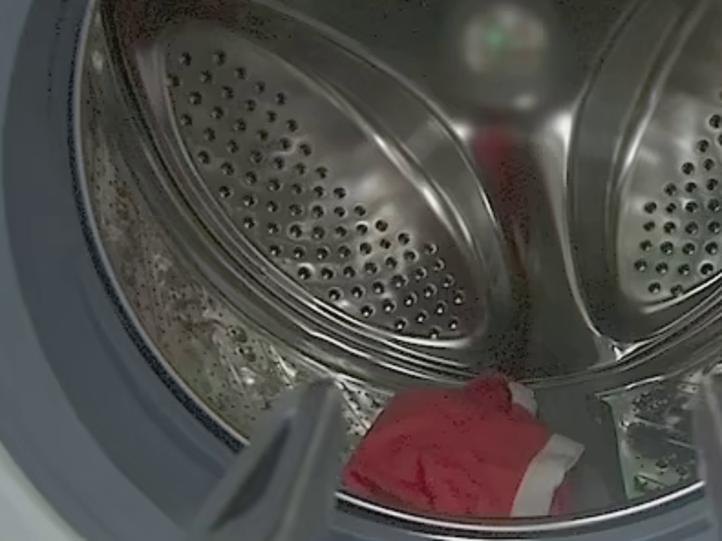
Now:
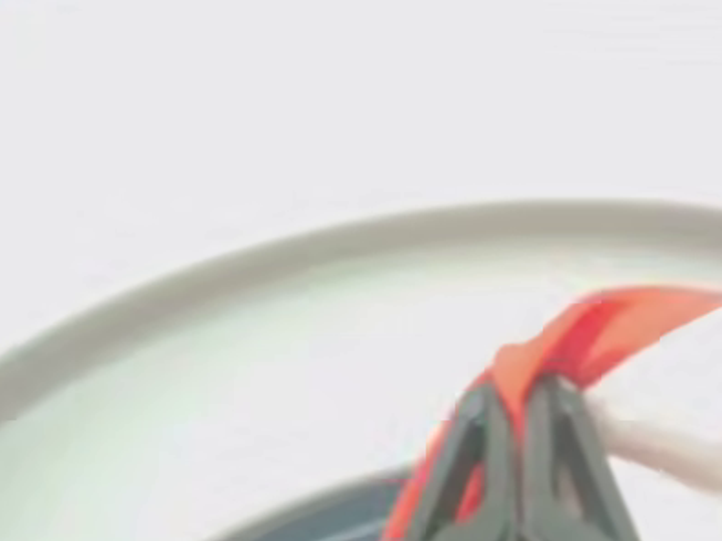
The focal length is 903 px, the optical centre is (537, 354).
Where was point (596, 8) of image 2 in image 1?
out of view
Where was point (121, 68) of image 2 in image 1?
out of view
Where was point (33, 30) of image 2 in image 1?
out of view
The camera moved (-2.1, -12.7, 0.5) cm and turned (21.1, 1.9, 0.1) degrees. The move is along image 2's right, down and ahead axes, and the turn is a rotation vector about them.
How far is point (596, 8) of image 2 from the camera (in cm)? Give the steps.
In image 1: out of view, so can't triangulate
Depth by eye ~ 19.5 cm
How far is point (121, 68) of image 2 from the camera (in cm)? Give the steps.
In image 1: out of view, so can't triangulate
Depth by eye ~ 19.1 cm
